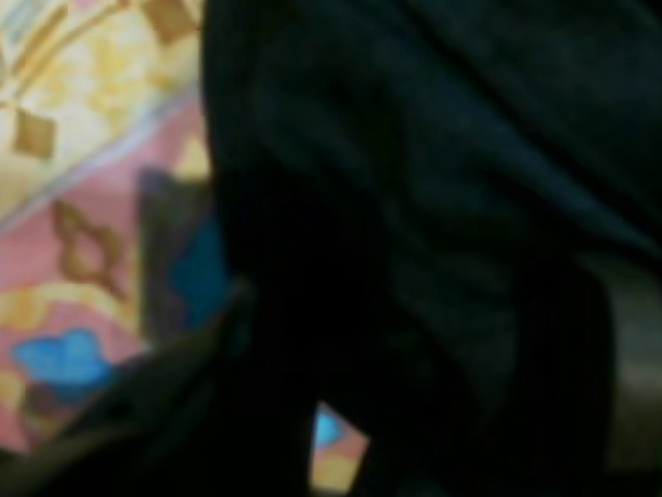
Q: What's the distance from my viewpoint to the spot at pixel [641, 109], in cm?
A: 10.9 centimetres.
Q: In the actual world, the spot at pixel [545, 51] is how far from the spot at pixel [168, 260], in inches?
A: They're about 3.0 inches apart.
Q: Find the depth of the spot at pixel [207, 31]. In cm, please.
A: Close to 13.2 centimetres.
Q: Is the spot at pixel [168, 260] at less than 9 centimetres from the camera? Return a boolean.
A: false
